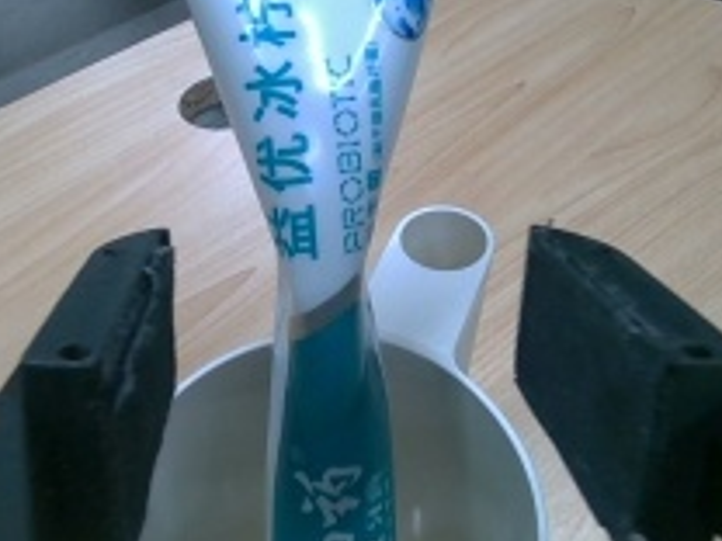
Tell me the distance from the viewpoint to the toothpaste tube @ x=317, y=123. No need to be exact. The distance from the camera to the toothpaste tube @ x=317, y=123 comes out to 105 millimeters.
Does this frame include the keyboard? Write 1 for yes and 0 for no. 0
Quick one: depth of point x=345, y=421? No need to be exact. Looking through the camera, point x=345, y=421 is about 123 millimeters away.
